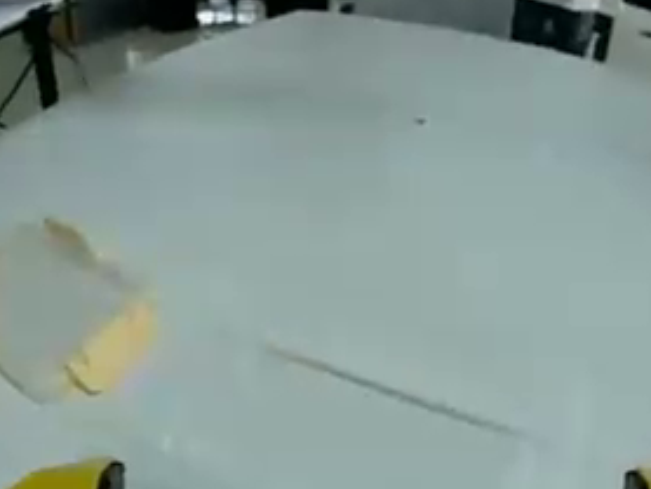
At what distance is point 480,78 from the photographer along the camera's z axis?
69.7cm

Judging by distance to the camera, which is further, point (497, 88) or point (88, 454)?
point (497, 88)

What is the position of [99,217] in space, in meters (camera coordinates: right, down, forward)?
(-0.185, -0.023, 0.377)

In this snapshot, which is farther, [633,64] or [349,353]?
[633,64]

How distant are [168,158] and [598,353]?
401 millimetres

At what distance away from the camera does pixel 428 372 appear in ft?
0.839

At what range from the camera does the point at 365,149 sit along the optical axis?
18.69 inches

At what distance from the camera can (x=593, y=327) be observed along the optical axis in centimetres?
27.8

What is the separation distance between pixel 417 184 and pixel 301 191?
9.9 centimetres

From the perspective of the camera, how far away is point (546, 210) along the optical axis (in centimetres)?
39.2

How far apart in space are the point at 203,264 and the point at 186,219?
0.060 meters

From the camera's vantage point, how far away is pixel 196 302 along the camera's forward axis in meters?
0.299

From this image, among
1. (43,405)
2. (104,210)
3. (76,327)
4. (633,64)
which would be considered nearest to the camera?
(43,405)

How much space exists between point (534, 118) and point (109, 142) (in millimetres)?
503

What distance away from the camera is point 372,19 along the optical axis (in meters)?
1.063

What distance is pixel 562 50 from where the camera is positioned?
2128 millimetres

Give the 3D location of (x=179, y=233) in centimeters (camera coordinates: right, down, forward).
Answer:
(-10.8, -0.8, 35.8)

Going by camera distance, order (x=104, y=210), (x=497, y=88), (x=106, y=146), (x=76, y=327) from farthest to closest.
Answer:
(x=497, y=88) > (x=106, y=146) > (x=104, y=210) > (x=76, y=327)

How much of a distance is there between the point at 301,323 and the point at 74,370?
0.134m

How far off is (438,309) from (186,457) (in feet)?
0.556

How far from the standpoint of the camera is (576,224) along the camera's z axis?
37.4 cm

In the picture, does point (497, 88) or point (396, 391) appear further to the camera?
point (497, 88)

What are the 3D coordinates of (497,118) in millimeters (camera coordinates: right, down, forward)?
(204, -152, 559)
